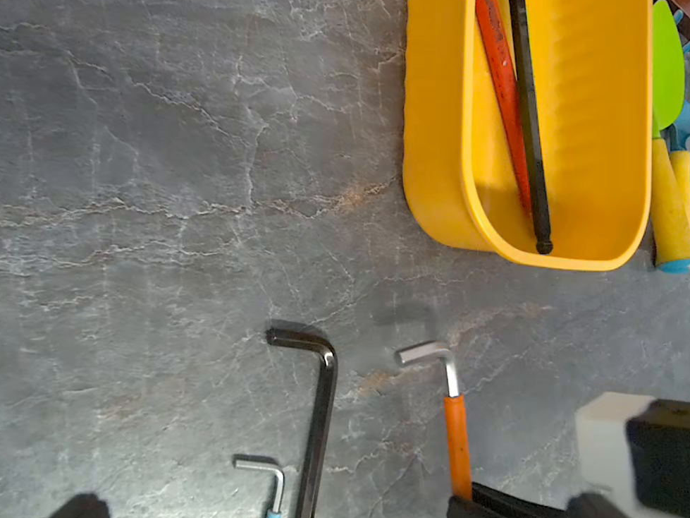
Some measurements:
What depth would a depth sensor at the camera report for the surface at (170, 307), in inches? 8.5 inches
Compute the depth of the surface at (82, 480) in camera coordinates. [inches] 7.8 inches
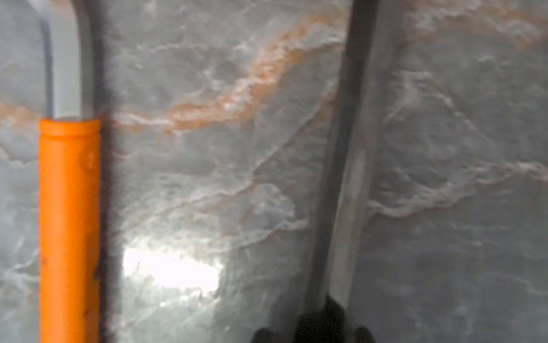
What depth would a depth sensor at the camera report for the surface at (372, 300), in inches? 3.9 inches
Compute the depth of the surface at (396, 98) in camera coordinates. [inches] 3.5 inches
